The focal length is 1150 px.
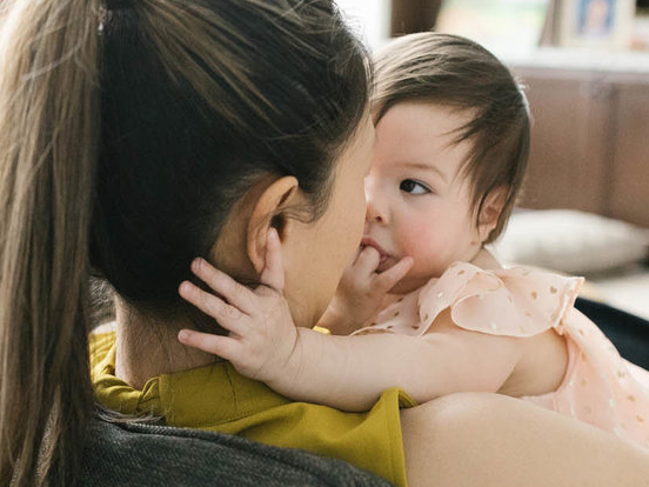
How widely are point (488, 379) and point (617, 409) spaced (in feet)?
0.70

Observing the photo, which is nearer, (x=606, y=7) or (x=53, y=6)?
(x=53, y=6)

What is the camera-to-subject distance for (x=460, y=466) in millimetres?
799

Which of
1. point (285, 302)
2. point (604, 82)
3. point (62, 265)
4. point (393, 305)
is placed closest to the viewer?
point (62, 265)

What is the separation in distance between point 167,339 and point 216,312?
0.08 meters

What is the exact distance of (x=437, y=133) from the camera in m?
1.16

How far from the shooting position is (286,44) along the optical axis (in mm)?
796

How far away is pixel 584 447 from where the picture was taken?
0.83 meters

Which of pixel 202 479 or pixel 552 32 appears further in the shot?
pixel 552 32

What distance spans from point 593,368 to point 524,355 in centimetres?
9

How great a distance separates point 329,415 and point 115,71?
0.96 feet

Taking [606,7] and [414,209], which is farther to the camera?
[606,7]

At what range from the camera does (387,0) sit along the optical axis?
6112 mm

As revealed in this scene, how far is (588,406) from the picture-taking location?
3.74ft

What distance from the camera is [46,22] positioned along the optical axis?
723 mm

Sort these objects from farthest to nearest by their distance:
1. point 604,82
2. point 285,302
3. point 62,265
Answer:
point 604,82, point 285,302, point 62,265

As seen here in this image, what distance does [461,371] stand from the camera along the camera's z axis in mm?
997

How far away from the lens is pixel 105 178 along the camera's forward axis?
785 mm

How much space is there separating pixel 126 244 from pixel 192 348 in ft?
0.35

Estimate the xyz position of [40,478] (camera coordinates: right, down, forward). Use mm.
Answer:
(-195, 161, 776)

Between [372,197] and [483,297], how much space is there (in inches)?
7.1

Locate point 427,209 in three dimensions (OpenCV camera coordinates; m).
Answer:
(0.10, -0.03, 1.16)

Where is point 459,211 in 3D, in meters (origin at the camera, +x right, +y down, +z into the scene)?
(0.13, -0.03, 1.18)
